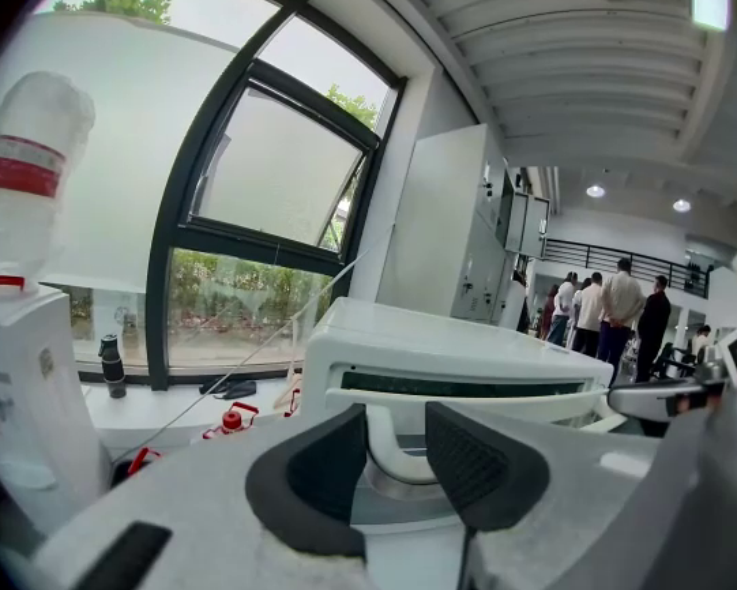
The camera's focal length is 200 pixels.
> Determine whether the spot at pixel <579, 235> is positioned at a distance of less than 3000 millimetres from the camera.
nope
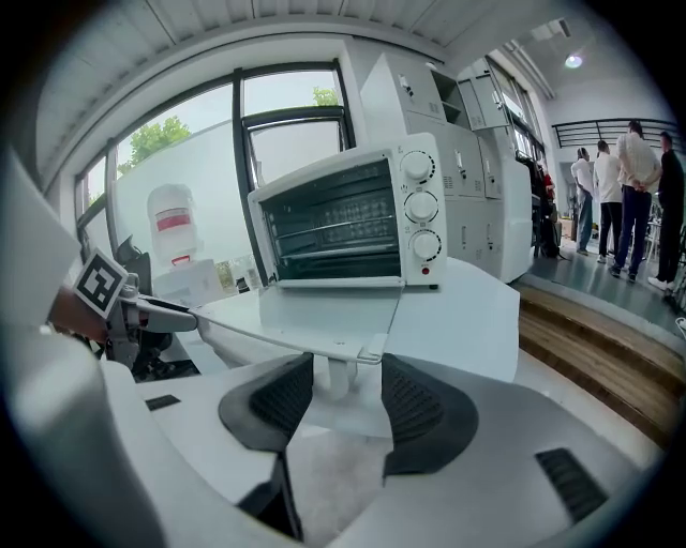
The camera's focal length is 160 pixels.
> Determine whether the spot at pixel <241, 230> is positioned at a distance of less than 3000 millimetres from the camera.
yep
